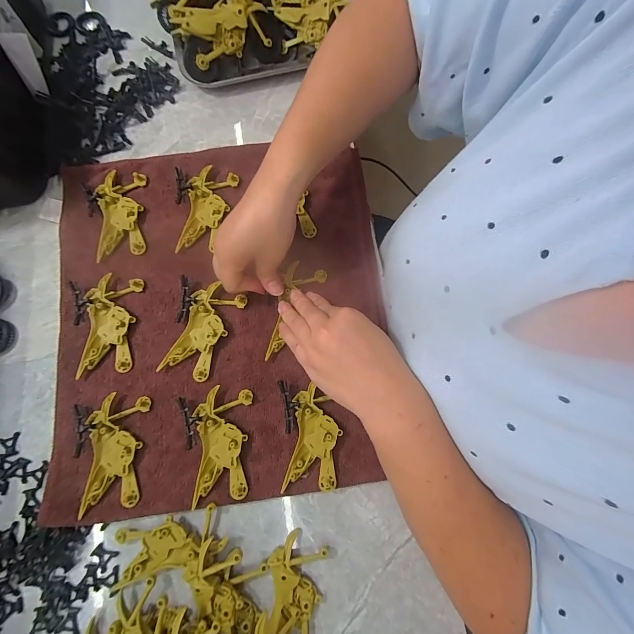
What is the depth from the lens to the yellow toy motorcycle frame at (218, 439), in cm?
29.7
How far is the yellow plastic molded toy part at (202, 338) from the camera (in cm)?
32.1
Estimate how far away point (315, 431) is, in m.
0.29
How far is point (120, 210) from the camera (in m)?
0.34
